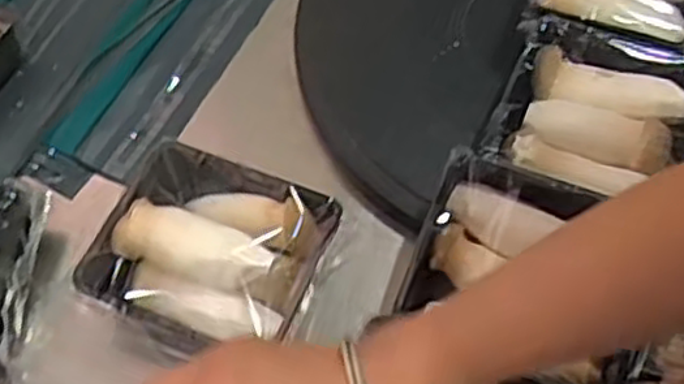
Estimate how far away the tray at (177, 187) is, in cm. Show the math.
Edge pixels: (115, 206), (302, 300)
Real span ~ 13.6 cm
Apparent span = sqrt((302 - 115)**2 + (300 - 206)**2) = 209 px
Focal length ~ 860 px
Distance from the camera = focal length * real span / apparent span = 860 * 13.6 / 209 = 56.0 cm
